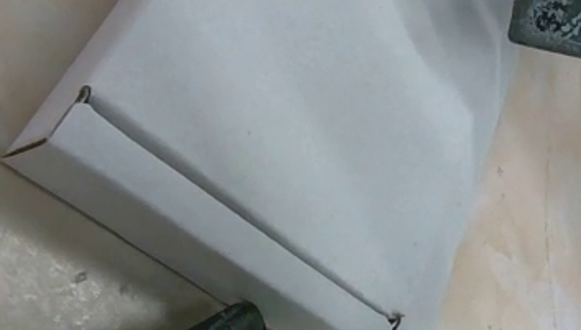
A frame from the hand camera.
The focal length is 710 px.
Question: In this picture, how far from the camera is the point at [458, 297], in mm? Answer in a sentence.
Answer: In camera coordinates, the point at [458, 297] has a depth of 210 mm.

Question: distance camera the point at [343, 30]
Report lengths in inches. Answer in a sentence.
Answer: The point at [343, 30] appears at a camera distance of 6.4 in.

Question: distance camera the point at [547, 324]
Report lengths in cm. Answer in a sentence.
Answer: The distance from the camera to the point at [547, 324] is 23.7 cm.

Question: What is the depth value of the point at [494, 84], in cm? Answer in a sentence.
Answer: The z-distance from the camera to the point at [494, 84] is 19.9 cm.

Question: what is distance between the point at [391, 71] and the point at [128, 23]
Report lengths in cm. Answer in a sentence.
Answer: The 3D distance between the point at [391, 71] and the point at [128, 23] comes to 6.4 cm.

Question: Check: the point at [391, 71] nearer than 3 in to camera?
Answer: no

